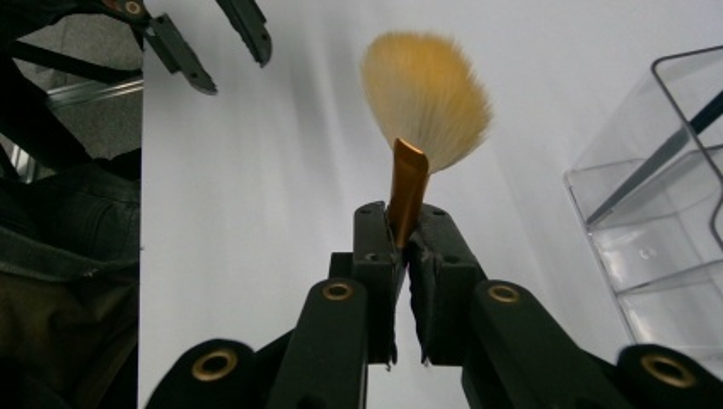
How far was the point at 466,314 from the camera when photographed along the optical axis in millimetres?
76

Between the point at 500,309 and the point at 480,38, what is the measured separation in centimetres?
29.6

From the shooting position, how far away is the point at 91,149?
3.834 feet

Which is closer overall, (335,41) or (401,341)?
(401,341)

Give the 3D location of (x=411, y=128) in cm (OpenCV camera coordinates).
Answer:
(1.1, -1.7, 8.3)

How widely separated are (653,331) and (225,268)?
25.5 cm

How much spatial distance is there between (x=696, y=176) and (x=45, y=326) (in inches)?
17.35

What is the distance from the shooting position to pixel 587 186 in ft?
0.75

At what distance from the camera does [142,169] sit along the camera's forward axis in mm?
299

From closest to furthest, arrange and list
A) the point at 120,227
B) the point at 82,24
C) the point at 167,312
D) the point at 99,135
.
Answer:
the point at 167,312 < the point at 120,227 < the point at 99,135 < the point at 82,24

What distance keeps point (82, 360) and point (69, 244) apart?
4.38 inches

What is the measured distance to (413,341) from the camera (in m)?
0.22

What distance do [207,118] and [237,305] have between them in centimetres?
16.2

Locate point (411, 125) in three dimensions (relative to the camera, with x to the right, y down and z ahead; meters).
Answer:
(0.011, -0.018, 0.083)

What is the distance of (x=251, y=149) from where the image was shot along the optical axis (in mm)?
291

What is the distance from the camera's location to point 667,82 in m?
0.17

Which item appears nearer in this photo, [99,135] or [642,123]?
[642,123]

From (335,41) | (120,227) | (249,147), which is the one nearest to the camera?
(249,147)

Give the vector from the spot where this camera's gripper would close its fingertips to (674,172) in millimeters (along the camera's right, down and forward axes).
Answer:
(124, -20, 44)

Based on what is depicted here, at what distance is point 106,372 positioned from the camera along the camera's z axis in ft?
1.08

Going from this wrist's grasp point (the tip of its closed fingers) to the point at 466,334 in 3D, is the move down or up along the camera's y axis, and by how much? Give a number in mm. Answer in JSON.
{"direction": "down", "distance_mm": 20}

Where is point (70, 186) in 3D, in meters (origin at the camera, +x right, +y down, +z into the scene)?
(-0.310, -0.019, 0.392)

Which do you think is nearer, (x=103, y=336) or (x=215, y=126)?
(x=215, y=126)

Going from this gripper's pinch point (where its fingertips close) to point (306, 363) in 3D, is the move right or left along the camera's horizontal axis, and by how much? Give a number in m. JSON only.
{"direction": "left", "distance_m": 0.017}

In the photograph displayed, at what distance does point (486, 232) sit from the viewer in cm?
24.1

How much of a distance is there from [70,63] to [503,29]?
4.506 feet

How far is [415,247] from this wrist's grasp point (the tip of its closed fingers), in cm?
2.2
